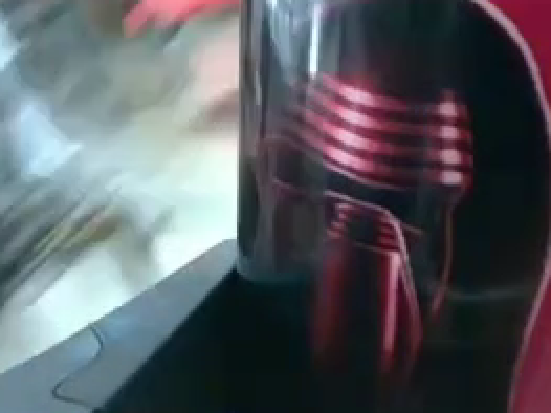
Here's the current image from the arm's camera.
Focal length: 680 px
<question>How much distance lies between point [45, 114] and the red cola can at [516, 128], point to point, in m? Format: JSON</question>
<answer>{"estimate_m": 3.84}</answer>
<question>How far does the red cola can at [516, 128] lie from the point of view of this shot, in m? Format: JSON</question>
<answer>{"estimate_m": 0.06}</answer>
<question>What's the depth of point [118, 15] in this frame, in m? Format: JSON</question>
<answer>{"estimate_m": 4.77}</answer>
